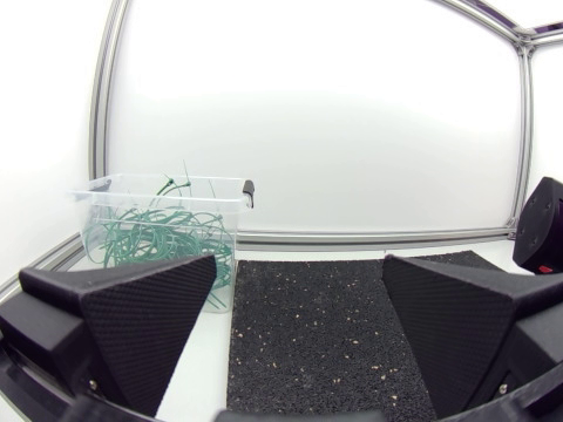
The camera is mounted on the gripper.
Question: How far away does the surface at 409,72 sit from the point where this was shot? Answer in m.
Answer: about 0.576 m

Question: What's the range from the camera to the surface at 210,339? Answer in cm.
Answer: about 30.9 cm

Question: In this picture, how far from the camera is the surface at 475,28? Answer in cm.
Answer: about 54.0 cm

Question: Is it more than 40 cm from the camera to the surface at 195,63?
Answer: yes

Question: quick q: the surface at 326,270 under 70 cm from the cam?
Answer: yes

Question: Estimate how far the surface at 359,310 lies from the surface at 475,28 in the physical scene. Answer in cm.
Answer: about 91.9 cm

